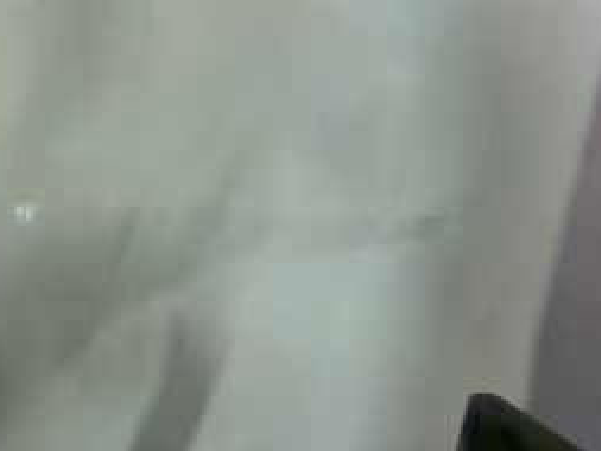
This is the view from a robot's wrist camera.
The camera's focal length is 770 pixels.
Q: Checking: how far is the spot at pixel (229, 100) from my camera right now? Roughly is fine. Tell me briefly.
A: Somewhere near 19cm.
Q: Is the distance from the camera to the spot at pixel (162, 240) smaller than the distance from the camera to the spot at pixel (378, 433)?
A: yes
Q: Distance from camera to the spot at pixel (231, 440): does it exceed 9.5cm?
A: yes
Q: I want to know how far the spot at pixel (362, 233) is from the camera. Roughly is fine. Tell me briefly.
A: 21cm or so.
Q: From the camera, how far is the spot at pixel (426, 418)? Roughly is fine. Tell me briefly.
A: 24cm, roughly.
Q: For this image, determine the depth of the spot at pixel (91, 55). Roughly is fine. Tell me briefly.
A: Roughly 18cm.
